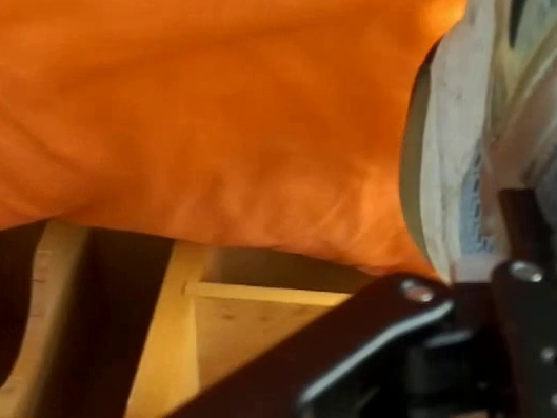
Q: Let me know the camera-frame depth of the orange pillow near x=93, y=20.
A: 30.6 centimeters.
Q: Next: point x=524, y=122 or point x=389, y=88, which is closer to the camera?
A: Point x=524, y=122.
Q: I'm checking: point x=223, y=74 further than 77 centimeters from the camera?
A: No.
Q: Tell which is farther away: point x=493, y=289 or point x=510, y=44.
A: Point x=510, y=44.
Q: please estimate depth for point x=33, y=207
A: 37.5 centimeters.
